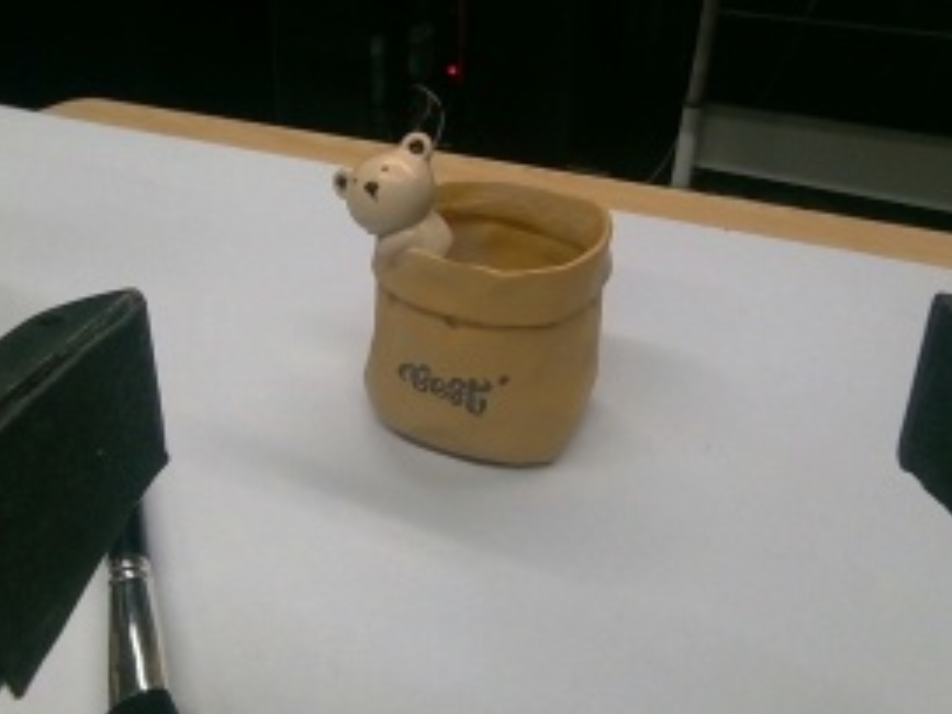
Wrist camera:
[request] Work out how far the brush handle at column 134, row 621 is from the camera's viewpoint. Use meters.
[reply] 0.197 m.
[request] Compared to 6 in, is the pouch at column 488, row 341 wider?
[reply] No.
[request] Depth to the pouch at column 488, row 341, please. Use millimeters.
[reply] 231 mm.
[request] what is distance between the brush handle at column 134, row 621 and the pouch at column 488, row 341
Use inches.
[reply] 4.8 in.
